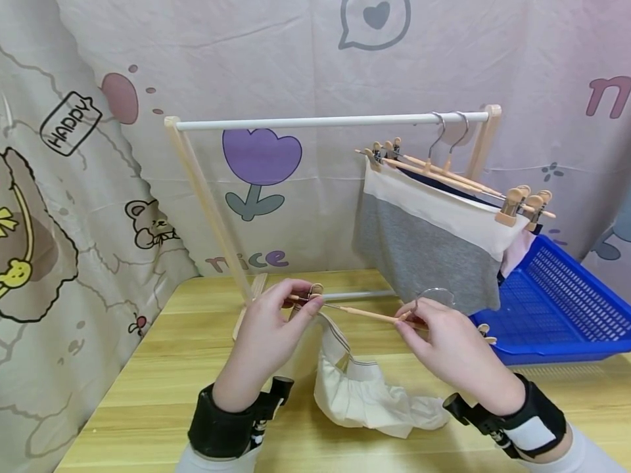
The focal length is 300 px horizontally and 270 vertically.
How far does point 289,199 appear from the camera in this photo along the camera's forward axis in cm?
63.9

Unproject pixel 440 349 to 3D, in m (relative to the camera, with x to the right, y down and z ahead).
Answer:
(0.137, 0.138, 0.320)

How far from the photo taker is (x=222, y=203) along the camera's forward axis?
2.114 ft

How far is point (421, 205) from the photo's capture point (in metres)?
0.460

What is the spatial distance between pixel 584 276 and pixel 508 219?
363 millimetres

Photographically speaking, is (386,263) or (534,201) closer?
(534,201)

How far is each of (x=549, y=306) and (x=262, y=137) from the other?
0.697 meters

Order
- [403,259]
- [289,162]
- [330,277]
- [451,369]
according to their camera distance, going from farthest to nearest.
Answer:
[330,277] > [289,162] > [403,259] > [451,369]

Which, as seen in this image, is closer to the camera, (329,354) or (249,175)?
(329,354)

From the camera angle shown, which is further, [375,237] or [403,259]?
[375,237]

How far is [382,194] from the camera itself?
52.2 centimetres

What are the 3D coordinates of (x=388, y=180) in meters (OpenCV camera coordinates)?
(0.125, -0.105, 0.504)

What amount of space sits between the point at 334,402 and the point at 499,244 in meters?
0.314

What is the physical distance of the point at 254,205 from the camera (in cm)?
64.5

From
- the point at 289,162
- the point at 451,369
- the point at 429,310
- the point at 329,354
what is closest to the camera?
the point at 451,369

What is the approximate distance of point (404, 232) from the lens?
512 mm

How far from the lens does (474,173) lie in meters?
0.421

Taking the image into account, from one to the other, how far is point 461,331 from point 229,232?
1.762ft

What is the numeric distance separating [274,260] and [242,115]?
15.17 inches

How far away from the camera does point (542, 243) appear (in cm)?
66.0

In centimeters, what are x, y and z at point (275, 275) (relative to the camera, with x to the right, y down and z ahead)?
(-10.3, 11.4, 79.9)

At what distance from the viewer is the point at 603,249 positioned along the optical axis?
0.589m

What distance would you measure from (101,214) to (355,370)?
56.6 cm
